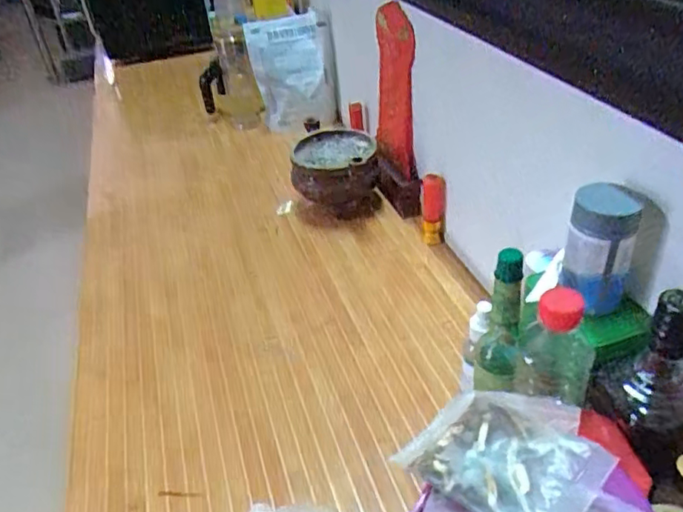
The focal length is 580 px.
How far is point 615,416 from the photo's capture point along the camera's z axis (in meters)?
0.485

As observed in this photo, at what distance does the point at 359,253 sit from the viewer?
37.52 inches

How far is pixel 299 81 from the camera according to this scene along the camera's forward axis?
4.042 ft

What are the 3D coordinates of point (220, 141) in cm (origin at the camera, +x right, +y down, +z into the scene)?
(-35.4, -33.6, 170.6)

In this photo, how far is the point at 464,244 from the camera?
0.936 meters

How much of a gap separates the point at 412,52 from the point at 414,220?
260mm

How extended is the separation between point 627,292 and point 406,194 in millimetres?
590

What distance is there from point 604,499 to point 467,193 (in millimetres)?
628

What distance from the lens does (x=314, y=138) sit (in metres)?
1.029

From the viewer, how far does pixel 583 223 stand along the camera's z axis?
47.3cm

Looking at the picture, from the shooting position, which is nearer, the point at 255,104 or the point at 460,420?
the point at 460,420

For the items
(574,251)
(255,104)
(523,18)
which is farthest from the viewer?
(255,104)

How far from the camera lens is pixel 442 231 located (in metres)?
0.933

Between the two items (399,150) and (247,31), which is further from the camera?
(247,31)

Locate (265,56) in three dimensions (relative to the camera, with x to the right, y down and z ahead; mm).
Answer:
(-155, -405, 1183)

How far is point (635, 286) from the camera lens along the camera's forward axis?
48.3cm

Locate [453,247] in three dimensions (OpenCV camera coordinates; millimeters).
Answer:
(182, -13, 945)

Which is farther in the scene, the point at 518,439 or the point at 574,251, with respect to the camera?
the point at 574,251

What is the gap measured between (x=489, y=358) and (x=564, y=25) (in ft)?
1.573

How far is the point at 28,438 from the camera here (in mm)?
2091

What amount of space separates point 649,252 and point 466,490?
0.282m

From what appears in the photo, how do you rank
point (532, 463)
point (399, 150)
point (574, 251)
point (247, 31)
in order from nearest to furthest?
point (532, 463), point (574, 251), point (399, 150), point (247, 31)

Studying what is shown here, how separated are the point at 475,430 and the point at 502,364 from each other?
221mm
